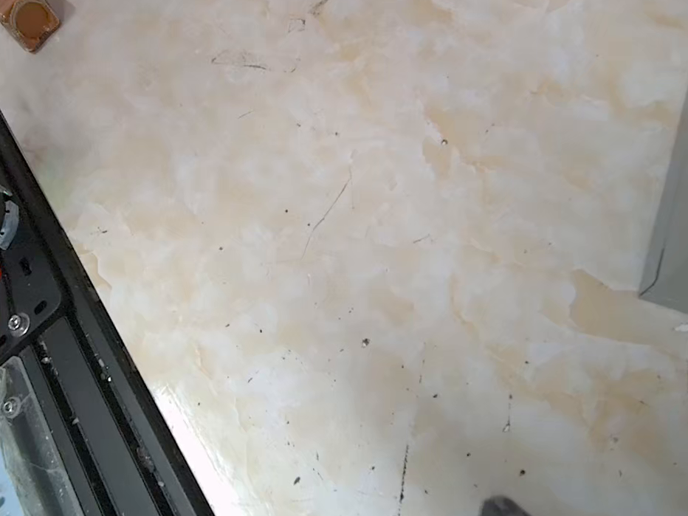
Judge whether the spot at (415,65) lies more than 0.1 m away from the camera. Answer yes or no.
Yes
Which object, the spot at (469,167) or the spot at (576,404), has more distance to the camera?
spot at (469,167)
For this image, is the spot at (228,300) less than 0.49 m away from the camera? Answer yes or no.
Yes
